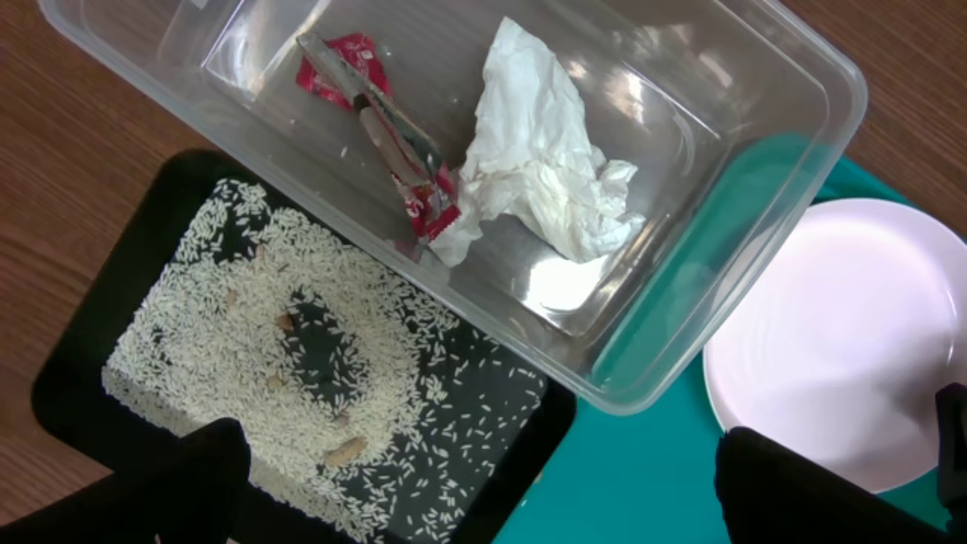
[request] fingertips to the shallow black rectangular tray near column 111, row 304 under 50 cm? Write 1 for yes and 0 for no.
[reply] 1
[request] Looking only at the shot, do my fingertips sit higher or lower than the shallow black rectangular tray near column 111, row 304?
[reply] lower
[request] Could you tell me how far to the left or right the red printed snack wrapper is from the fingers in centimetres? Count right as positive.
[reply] -3.1
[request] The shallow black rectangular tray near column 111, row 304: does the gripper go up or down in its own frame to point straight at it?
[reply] down
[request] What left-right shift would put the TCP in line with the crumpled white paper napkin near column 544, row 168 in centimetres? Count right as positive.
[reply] 3.2
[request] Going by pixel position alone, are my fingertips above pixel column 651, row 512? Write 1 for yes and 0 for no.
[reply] 1
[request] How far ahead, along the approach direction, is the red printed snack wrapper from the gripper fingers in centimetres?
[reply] 19.2
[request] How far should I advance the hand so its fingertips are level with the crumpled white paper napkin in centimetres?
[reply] 19.1
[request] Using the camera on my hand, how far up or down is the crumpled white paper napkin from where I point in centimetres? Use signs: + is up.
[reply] 0.7
